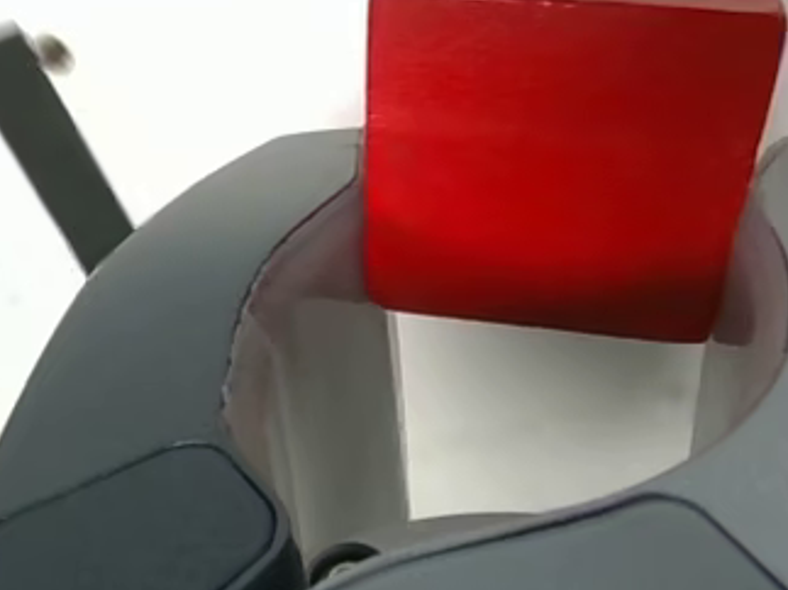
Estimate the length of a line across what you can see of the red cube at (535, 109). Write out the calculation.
True span ~ 3.9 cm
Edges: (367, 93), (763, 132)
Span in the image = sqrt((763 - 367)**2 + (132 - 93)**2) = 398 px
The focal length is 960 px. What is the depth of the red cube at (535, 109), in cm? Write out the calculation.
Distance from the camera = focal length * true span / span in the image = 960 * 3.9 / 398 = 9.4 cm
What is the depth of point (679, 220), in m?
0.10
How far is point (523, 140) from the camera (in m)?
0.10
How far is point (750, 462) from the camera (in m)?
0.07
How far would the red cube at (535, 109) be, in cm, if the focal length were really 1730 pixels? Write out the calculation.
Distance from the camera = focal length * true span / span in the image = 1730 * 3.9 / 398 = 17.0 cm
